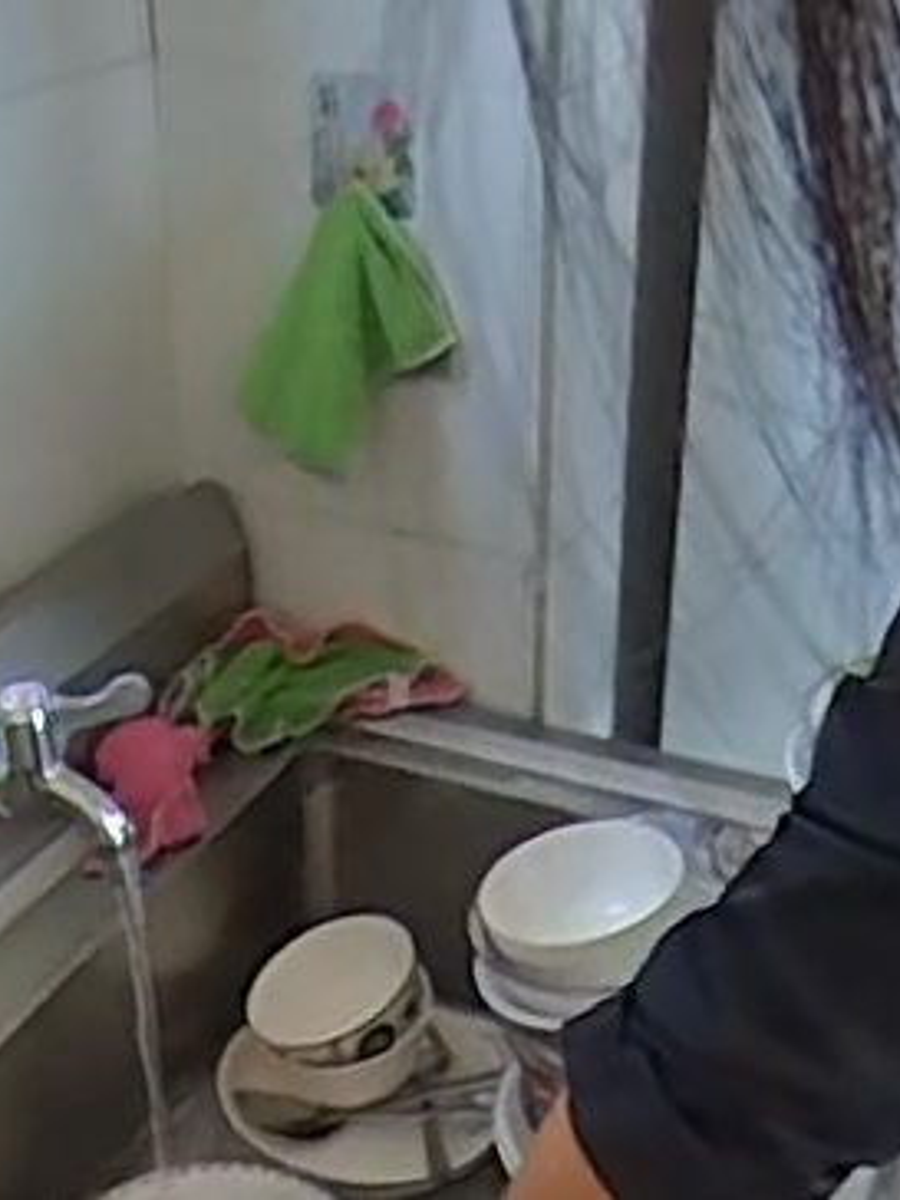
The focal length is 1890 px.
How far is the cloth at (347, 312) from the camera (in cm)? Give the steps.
Endpoints: (418, 244), (253, 429)
Actual size ≈ 15.2 cm
Apparent size = √((418 − 253)² + (429 − 244)²) = 248 px
Depth = focal length × actual size ÷ apparent size = 1890 × 15.2 ÷ 248 = 115.8 cm
